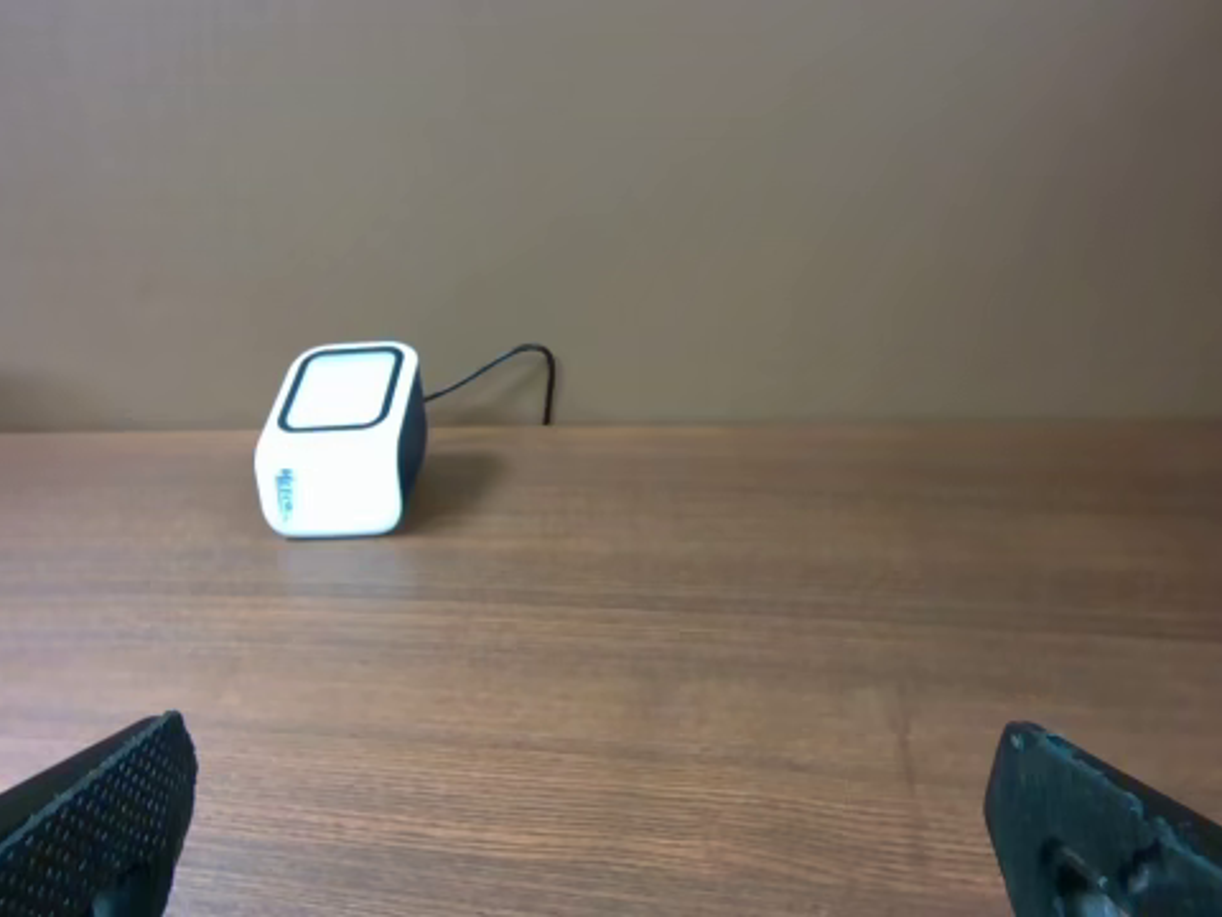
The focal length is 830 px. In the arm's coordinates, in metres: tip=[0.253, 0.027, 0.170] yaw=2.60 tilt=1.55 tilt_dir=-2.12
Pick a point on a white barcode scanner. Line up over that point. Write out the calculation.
White barcode scanner: pixel (347, 431)
Where the gripper would land: below the picture
Gap right in the picture ≈ -0.156 m
Gap up in the picture ≈ 0.383 m
Picture right, in the arm's axes = (cos(yaw), sin(yaw)) = (cos(2.60), sin(2.60)) = (-0.857, 0.516)
Picture up, in the arm's axes = (-sin(yaw), cos(yaw)) = (-0.516, -0.857)
Move = gap right × picture right + gap up × picture up = -0.156 × (-0.857, 0.516) + 0.383 × (-0.516, -0.857) = (-0.064, -0.409) m
New position = tip + move = (0.253, 0.027) + (-0.064, -0.409) = (0.189, -0.382) m
Length of the move = √((-0.064)² + (-0.409)²) = 0.414 m
Lined up to begin with (within 0.02 m)? 0.414 ≥ 0.02, so no
